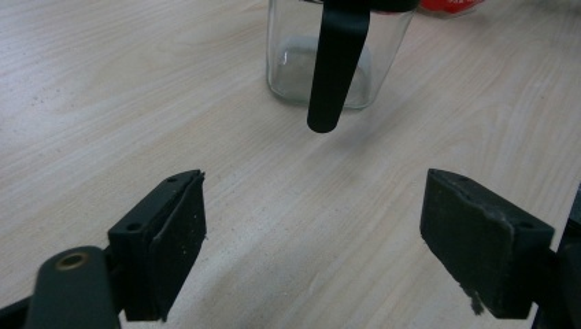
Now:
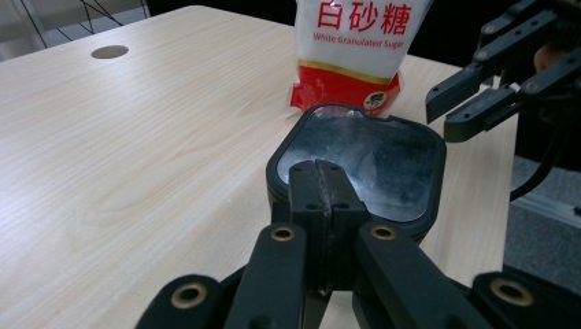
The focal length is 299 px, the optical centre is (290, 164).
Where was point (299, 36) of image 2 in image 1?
out of view
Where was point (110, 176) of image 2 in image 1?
[182, 15]
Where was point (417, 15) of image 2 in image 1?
out of view
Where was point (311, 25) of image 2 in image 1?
out of view
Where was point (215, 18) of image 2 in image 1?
out of view
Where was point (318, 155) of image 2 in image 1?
out of view
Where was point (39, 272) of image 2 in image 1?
[119, 79]
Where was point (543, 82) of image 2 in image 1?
out of view
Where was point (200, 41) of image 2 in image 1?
out of view
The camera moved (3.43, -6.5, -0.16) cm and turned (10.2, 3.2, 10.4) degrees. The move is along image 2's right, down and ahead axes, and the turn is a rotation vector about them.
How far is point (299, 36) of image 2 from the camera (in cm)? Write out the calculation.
Match in image 1: out of view, so can't triangulate
Estimated depth ~ 25.9 cm
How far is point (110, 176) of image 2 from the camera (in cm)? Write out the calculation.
Match in image 1: (182, 15)
Lens distortion: small
Without the rotation = (182, 15) rotated by (-10.2, -3.2, -10.4) degrees = (151, 96)
Shift in y = 96 - 176 = -80 px
Pixels from centre = 96 - 164 = -68 px
Depth = (focal length * move down - pixels from centre * move ahead) / shift = (299 * (-6.5) - (-68) * (-0.16)) / (-80) = (-1943.5 - 10.88) / (-80) = -1954.38 / (-80) = 24.4 cm
